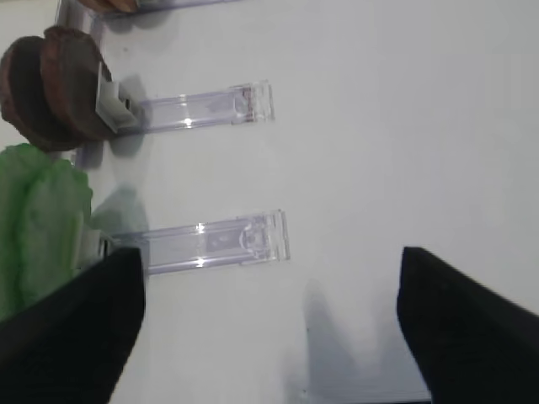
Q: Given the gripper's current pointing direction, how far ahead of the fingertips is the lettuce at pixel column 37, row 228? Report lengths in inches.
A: 4.1
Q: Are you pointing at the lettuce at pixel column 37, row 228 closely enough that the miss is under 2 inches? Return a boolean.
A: False
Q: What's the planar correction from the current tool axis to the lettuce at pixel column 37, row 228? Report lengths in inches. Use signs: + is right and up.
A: [-5.1, -1.5]
